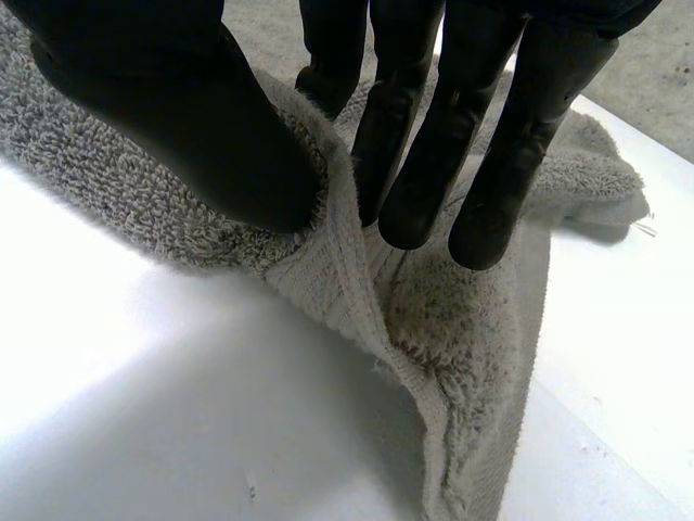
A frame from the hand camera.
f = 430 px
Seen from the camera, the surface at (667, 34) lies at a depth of fifty centimetres.
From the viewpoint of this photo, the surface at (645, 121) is fifty-four centimetres away.
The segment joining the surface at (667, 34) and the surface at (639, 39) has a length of three centimetres.
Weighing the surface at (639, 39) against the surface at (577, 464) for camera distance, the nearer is the surface at (577, 464).
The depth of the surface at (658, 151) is fifty-one centimetres.
